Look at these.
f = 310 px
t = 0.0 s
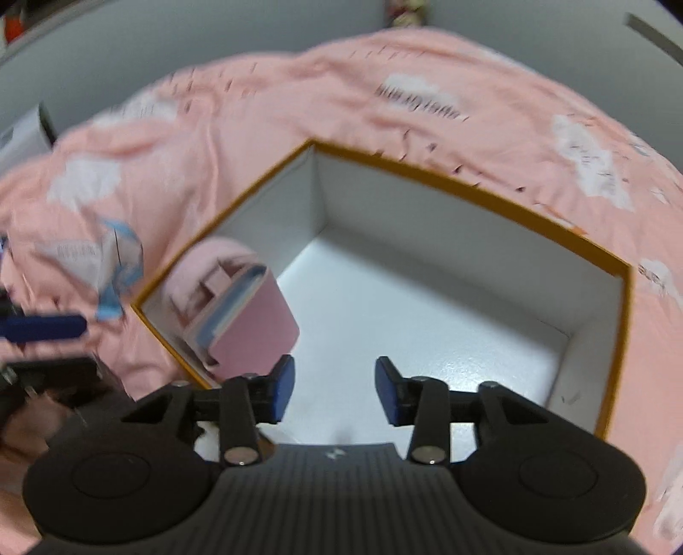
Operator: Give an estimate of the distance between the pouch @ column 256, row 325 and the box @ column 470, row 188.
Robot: 7.2in.
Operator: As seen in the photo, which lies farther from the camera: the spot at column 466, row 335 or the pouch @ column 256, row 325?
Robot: The spot at column 466, row 335.
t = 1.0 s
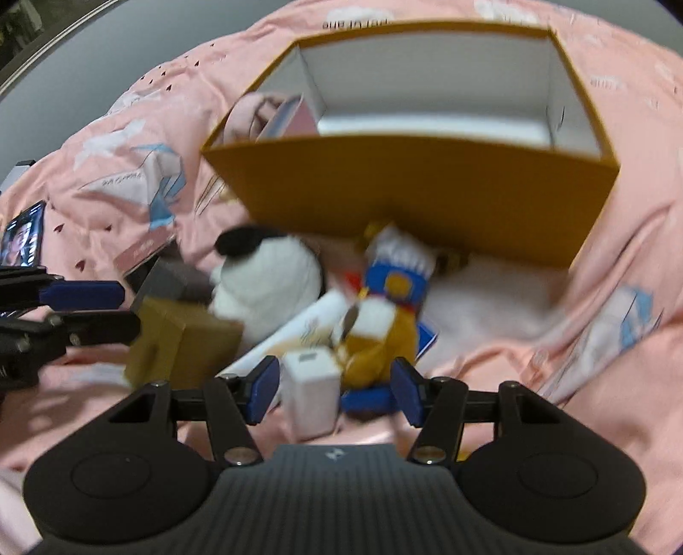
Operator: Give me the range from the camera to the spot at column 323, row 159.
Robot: 7.8in.
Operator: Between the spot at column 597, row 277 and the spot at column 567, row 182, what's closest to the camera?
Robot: The spot at column 567, row 182.
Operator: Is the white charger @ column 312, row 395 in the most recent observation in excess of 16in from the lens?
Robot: No.
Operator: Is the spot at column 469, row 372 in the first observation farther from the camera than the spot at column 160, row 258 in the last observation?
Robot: Yes.
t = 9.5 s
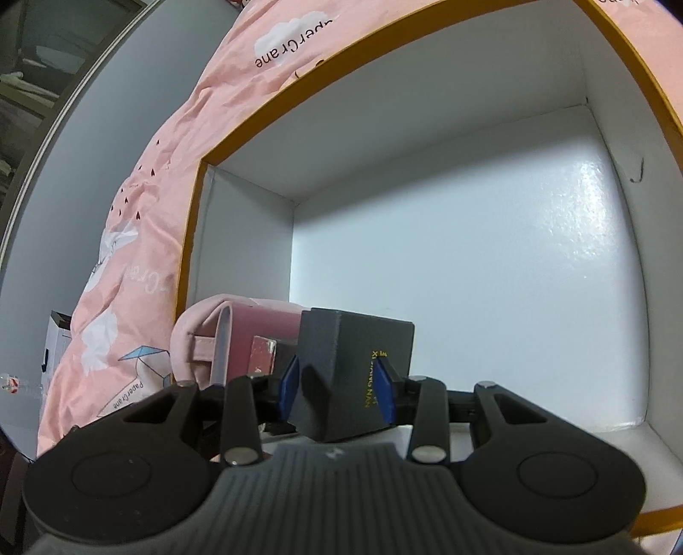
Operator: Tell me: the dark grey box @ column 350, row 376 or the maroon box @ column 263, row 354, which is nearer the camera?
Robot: The dark grey box.
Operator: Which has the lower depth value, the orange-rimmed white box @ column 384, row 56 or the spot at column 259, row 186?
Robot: The orange-rimmed white box @ column 384, row 56.
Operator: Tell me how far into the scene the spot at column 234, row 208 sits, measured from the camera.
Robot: 10.7in.
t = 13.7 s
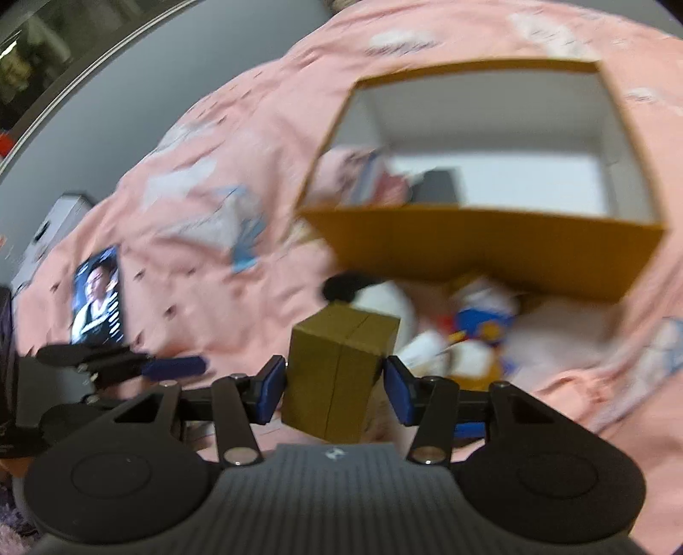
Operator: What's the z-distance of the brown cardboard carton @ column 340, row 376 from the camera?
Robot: 4.9in.
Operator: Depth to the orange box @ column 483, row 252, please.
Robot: 9.2in.
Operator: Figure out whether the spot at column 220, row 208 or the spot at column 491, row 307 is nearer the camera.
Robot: The spot at column 491, row 307.
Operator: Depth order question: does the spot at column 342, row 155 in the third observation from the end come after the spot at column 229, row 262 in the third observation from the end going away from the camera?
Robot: No.
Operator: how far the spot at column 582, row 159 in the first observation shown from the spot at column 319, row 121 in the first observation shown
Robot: 19.5in.
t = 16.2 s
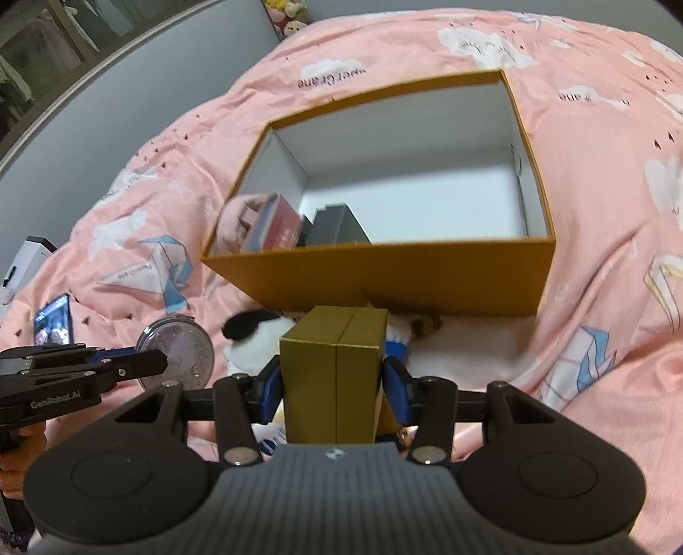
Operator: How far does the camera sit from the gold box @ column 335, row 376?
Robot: 4.8in.
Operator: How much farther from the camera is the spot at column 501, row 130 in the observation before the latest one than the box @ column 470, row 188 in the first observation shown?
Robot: 4.6in.
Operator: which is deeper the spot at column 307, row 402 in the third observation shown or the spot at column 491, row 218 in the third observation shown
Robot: The spot at column 491, row 218 in the third observation shown.
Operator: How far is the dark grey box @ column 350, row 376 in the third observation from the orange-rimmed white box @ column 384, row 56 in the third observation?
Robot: 7.0in.
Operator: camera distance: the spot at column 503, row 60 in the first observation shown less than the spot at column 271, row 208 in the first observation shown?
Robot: No.
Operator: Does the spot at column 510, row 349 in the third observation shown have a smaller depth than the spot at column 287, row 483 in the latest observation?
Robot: No.
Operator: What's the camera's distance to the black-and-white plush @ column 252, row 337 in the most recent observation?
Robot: 10.6in.
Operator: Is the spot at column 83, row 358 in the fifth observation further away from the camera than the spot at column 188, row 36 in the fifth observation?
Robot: No.
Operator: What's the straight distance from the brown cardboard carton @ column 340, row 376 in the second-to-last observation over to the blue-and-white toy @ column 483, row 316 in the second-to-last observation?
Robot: 6.0in.
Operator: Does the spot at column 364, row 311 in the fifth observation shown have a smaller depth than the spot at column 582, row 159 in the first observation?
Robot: Yes.
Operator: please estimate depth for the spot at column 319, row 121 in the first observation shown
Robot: 15.1in.
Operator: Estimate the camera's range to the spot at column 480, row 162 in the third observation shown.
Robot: 7.9in.
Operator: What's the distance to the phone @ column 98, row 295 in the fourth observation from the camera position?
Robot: 11.0in.
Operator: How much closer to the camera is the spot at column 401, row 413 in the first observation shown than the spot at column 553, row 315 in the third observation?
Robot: 2.4in.
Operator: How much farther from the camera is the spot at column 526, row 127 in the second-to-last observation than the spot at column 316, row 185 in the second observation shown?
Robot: 3.2in.
